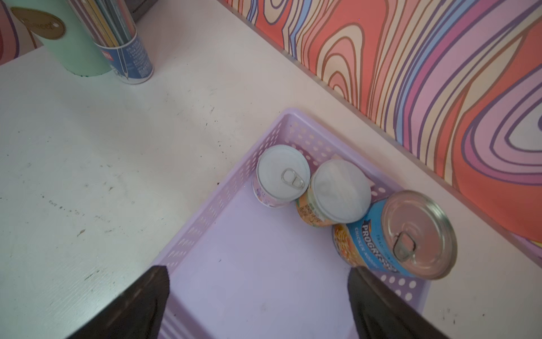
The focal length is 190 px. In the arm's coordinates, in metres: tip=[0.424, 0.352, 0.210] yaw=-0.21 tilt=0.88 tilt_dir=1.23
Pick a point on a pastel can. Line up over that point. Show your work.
Pastel can: at (282, 176)
Going straight down, the gripper lands at: (243, 264)
Offset right in the image ~ 0.046 m
Offset up in the image ~ 0.103 m
Image right, in the arm's axes = (cos(yaw), sin(yaw)) = (cos(-0.21), sin(-0.21)) = (0.978, -0.208)
Image up, in the arm's axes = (-sin(yaw), cos(yaw)) = (0.208, 0.978)
Move = offset right * image right + offset up * image up = 0.046 * (0.978, -0.208) + 0.103 * (0.208, 0.978) = (0.066, 0.091) m
Goal = tip + move = (0.424, 0.352) + (0.066, 0.091) = (0.490, 0.443) m
Length of the move = sqrt(0.066**2 + 0.091**2) = 0.112 m
Already lined up (within 0.02 m)? 0.112 >= 0.02, so no
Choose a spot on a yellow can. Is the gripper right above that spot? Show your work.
Yellow can: at (340, 191)
Going straight down, the gripper lands at: (243, 264)
Offset right in the image ~ 0.113 m
Offset up in the image ~ 0.080 m
Image right, in the arm's axes = (cos(yaw), sin(yaw)) = (cos(-0.21), sin(-0.21)) = (0.978, -0.208)
Image up, in the arm's axes = (-sin(yaw), cos(yaw)) = (0.208, 0.978)
Move = offset right * image right + offset up * image up = 0.113 * (0.978, -0.208) + 0.080 * (0.208, 0.978) = (0.127, 0.055) m
Goal = tip + move = (0.424, 0.352) + (0.127, 0.055) = (0.551, 0.407) m
Length of the move = sqrt(0.127**2 + 0.055**2) = 0.138 m
Lined up (within 0.02 m)? 0.138 >= 0.02, so no
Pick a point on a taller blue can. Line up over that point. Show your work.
Taller blue can: at (411, 234)
Going straight down, the gripper lands at: (243, 264)
Offset right in the image ~ 0.177 m
Offset up in the image ~ 0.030 m
Image right, in the arm's axes = (cos(yaw), sin(yaw)) = (cos(-0.21), sin(-0.21)) = (0.978, -0.208)
Image up, in the arm's axes = (-sin(yaw), cos(yaw)) = (0.208, 0.978)
Move = offset right * image right + offset up * image up = 0.177 * (0.978, -0.208) + 0.030 * (0.208, 0.978) = (0.179, -0.007) m
Goal = tip + move = (0.424, 0.352) + (0.179, -0.007) = (0.603, 0.345) m
Length of the move = sqrt(0.179**2 + (-0.007)**2) = 0.179 m
Already lined up (within 0.02 m)? 0.179 >= 0.02, so no
